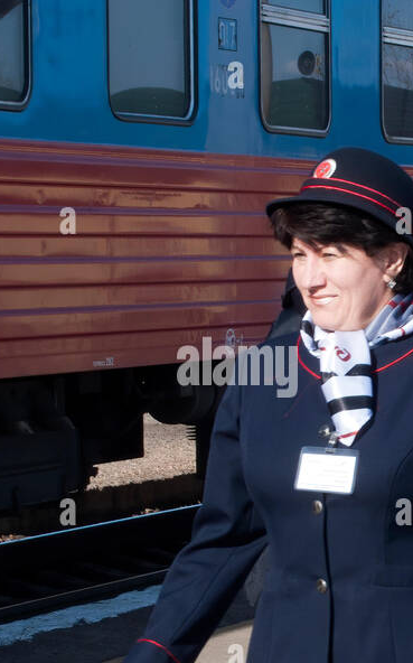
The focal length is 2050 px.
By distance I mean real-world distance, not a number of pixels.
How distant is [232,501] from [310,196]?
562 mm

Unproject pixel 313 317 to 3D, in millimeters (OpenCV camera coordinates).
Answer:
(171, -22, 3267)

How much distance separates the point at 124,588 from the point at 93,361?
102cm

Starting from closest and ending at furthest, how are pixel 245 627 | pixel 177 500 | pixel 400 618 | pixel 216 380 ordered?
pixel 400 618 < pixel 245 627 < pixel 216 380 < pixel 177 500

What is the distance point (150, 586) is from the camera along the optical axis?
9136 mm

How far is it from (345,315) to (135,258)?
585 cm

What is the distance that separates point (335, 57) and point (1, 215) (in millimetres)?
2875

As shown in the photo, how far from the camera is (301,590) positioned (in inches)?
125

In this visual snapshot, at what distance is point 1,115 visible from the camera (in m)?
8.25

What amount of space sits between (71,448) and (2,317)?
1213 mm

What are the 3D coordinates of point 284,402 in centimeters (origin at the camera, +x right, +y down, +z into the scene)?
(13, 11, 329)

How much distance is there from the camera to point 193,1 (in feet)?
30.7

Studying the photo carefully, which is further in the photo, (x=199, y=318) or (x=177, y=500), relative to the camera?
(x=177, y=500)

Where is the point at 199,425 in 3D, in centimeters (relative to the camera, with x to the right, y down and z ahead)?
(-4, 49, 1077)

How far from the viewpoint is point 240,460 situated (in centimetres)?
340

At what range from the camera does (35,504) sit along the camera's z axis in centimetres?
925

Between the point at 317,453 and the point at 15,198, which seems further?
the point at 15,198

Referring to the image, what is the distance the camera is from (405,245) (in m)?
3.26

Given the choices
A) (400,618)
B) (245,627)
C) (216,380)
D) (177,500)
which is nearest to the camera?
(400,618)

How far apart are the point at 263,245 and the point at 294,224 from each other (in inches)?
265

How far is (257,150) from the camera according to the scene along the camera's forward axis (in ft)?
32.4

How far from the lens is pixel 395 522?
122 inches
